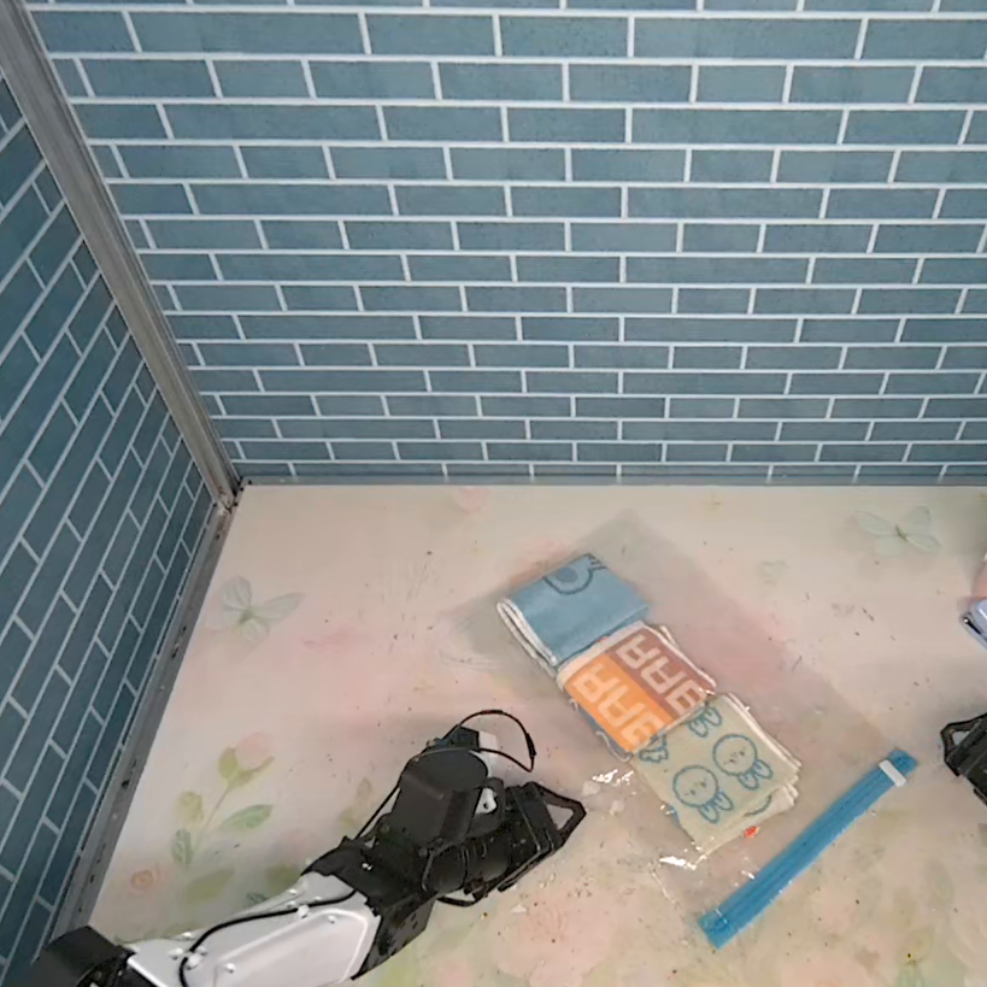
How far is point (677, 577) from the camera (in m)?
1.135
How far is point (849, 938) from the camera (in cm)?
85.3
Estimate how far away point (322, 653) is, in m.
1.058
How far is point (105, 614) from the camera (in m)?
0.988
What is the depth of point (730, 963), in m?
0.839
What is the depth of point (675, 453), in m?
1.240
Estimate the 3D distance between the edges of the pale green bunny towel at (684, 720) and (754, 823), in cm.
12.8
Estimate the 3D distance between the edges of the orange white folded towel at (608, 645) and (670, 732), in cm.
12.2
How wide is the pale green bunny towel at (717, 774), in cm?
14.2
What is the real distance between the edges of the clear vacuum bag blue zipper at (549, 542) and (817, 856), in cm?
50.3
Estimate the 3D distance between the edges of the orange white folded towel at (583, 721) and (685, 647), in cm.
14.6
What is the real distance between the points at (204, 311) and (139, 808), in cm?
57.1
